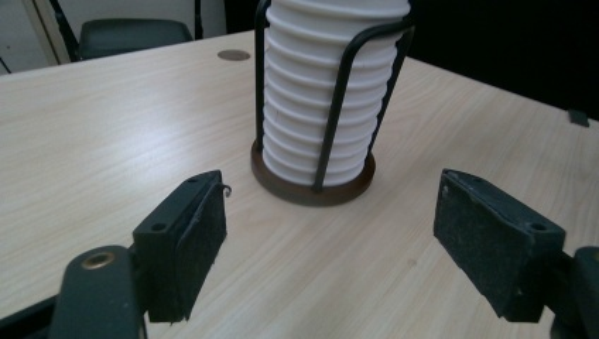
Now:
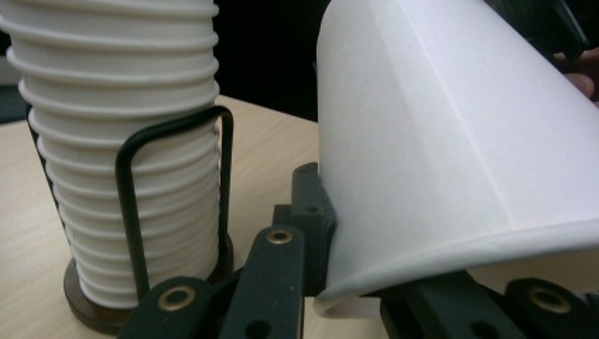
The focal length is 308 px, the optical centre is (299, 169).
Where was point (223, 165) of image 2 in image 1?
[391, 78]
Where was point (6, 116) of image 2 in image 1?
[135, 42]
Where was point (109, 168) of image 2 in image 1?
[331, 61]
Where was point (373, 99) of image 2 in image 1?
out of view
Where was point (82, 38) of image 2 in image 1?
out of view
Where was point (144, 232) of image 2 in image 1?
[336, 120]
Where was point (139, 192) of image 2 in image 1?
[345, 84]
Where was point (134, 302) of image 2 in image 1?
[309, 181]
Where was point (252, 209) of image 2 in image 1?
[379, 133]
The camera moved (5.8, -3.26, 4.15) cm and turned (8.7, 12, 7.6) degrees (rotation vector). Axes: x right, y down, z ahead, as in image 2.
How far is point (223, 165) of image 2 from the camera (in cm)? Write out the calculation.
Match in image 1: (391, 78)
Lens distortion: small
Without the rotation = (391, 78) rotated by (-8.7, -12, -7.6) degrees = (313, 123)
Disparity in x = 313 - 223 = 90 px
Pixels from centre = 313 - 299 = 14 px
Depth = (focal length * move right - pixels from centre * move ahead) / disparity = (308 * 5.8 - 14 * 4.15) / 90 = (1786.4 - 58.1) / 90 = 1728.3 / 90 = 19.2 cm
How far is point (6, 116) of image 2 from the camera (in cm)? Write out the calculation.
Match in image 1: (135, 42)
Lens distortion: small
Without the rotation = (135, 42) rotated by (-8.7, -12, -7.6) degrees = (37, 108)
Disparity in x = 37 - 6 = 31 px
Pixels from centre = 37 - 299 = -262 px
Depth = (focal length * move right - pixels from centre * move ahead) / disparity = (308 * 5.8 - (-262) * 4.15) / 31 = (1786.4 - (-1087.3)) / 31 = 2873.7 / 31 = 92.7 cm
